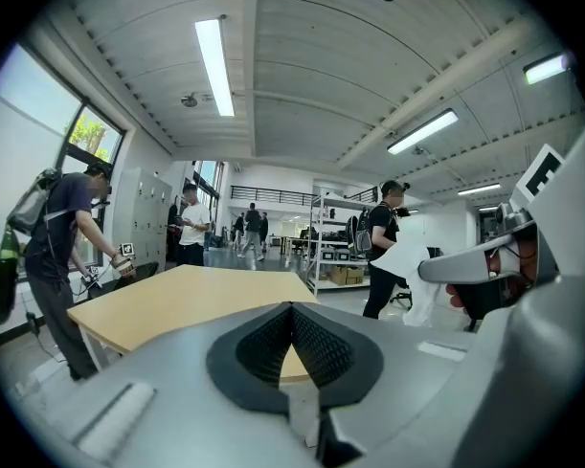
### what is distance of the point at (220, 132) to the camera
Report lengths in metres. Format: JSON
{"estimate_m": 2.09}

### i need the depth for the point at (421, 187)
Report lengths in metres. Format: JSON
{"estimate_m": 3.30}

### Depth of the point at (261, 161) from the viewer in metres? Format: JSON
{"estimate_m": 2.77}

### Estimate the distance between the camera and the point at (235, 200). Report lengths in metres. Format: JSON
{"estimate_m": 5.02}

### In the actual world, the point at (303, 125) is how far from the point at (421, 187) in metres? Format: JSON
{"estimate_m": 3.86}

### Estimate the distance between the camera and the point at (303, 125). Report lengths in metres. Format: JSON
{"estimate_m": 1.98}

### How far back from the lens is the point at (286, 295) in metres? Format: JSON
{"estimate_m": 0.73}

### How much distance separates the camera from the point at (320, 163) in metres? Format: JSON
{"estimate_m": 2.98}

